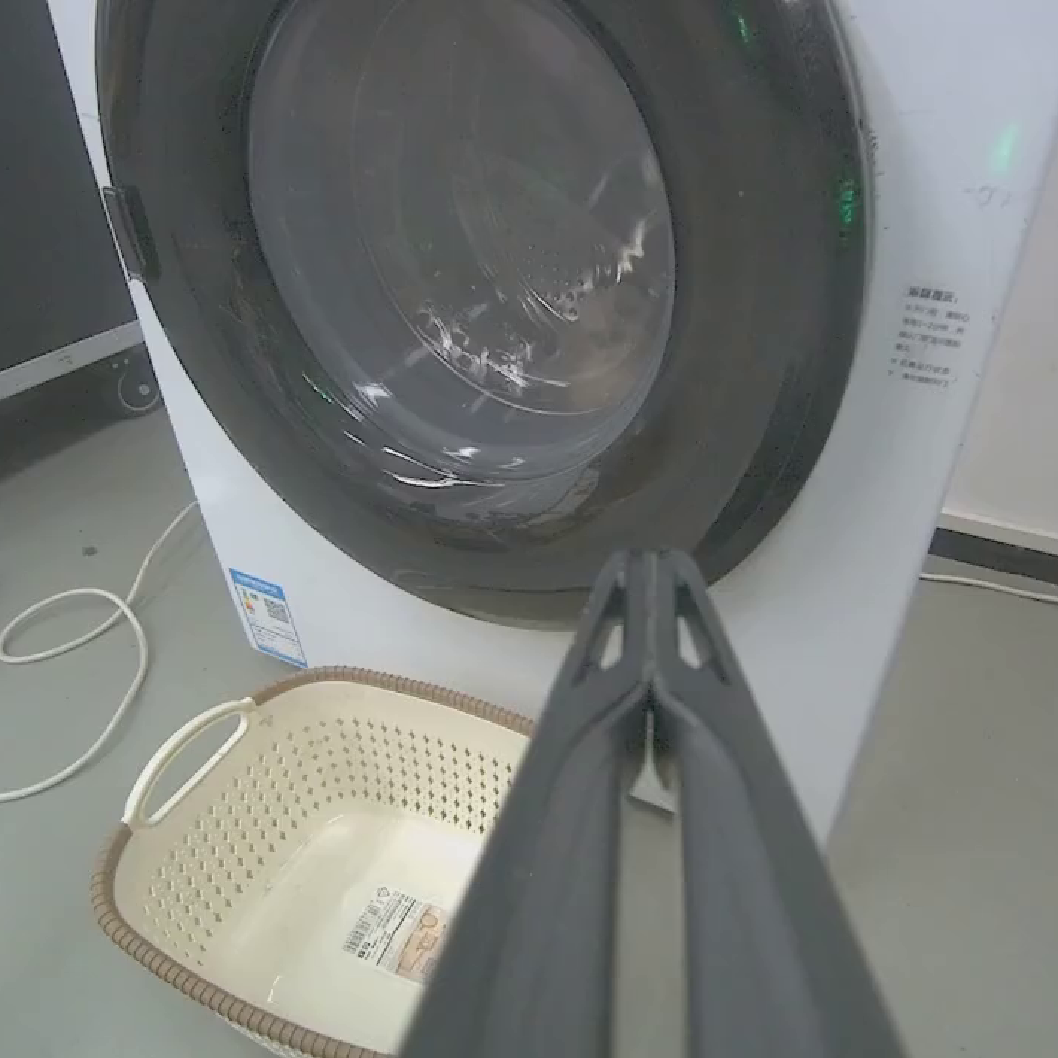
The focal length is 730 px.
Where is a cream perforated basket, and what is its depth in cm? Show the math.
Pixel: (176, 835)
Edges: (222, 1016), (369, 672)
Size in the image = sqrt((369 - 222)**2 + (1016 - 672)**2) = 374 px
Real size ~ 25.2 cm
Distance = focal length * real size / size in the image = 730 * 25.2 / 374 = 49.2 cm
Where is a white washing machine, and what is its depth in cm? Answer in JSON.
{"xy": [875, 520], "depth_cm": 41.1}
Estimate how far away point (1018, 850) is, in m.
0.652
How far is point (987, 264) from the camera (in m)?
0.323
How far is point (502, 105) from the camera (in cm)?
40.4
